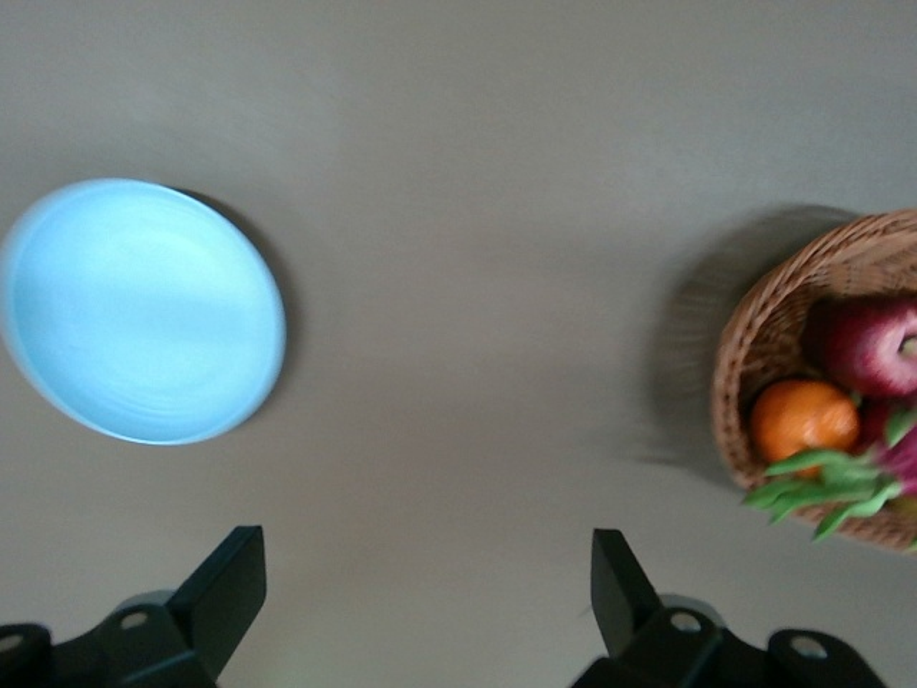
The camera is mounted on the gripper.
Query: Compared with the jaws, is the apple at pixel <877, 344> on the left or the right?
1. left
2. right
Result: 2. right
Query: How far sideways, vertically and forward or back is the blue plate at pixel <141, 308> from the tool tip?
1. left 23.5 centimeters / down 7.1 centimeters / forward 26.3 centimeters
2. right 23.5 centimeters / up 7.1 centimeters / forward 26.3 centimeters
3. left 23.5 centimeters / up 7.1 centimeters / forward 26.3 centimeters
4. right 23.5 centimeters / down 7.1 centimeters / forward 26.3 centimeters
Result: 3. left 23.5 centimeters / up 7.1 centimeters / forward 26.3 centimeters
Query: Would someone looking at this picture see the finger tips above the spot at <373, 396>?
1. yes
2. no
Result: 2. no
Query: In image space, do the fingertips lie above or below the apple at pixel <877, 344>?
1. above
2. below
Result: 2. below
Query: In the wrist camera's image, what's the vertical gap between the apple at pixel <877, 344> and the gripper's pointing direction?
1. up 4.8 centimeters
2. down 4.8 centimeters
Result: 1. up 4.8 centimeters
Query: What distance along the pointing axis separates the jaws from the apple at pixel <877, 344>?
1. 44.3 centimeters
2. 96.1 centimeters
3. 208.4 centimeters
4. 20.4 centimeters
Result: 4. 20.4 centimeters
